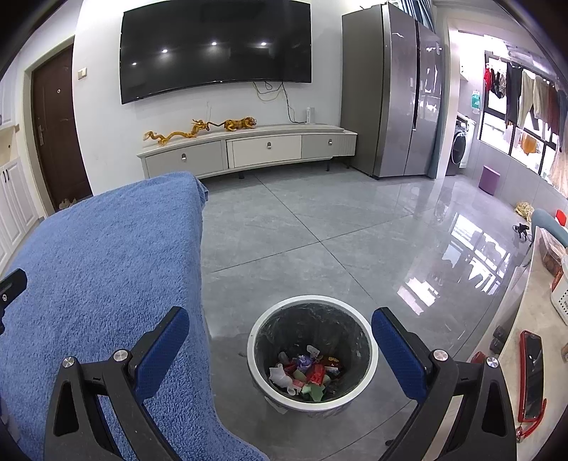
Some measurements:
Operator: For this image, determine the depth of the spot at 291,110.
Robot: Approx. 5.5 ft
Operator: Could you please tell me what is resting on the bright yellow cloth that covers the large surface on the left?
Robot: The cloth on the left is actually blue, and nothing is clearly resting on it apart from the dark gripper parts in front of it.
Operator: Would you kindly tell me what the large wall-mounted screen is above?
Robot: The screen is above a long, low cabinet with drawers.
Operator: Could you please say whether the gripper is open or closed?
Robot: It is open.
